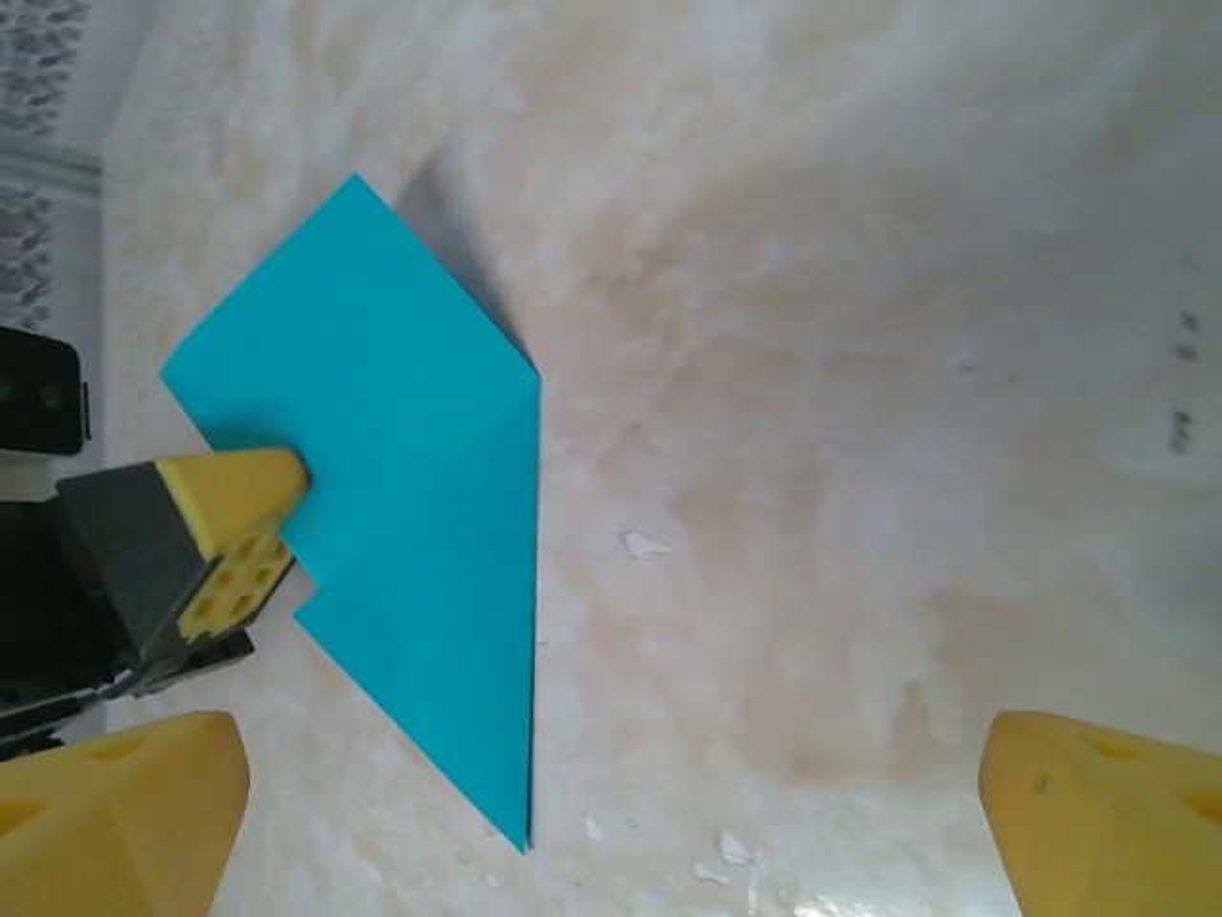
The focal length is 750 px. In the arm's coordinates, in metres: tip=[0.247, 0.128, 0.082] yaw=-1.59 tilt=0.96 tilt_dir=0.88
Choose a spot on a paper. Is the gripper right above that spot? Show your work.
Paper: pixel (350, 354)
Where the gripper would land: (893, 674)
Gap right in the picture ≈ -0.158 m
Gap up in the picture ≈ 0.083 m
Picture right, in the arm's axes = (cos(yaw), sin(yaw)) = (cos(-1.59), sin(-1.59)) = (-0.019, -1.000)
Picture up, in the arm's axes = (-sin(yaw), cos(yaw)) = (1.000, -0.019)
Move = gap right × picture right + gap up × picture up = -0.158 × (-0.019, -1.000) + 0.083 × (1.000, -0.019) = (0.086, 0.156) m
Target = tip + move = (0.247, 0.128) + (0.086, 0.156) = (0.333, 0.284) m
Distance to move = √(0.086² + 0.156²) = 0.178 m
Lined up (within 0.02 m)? 0.178 ≥ 0.02, so no
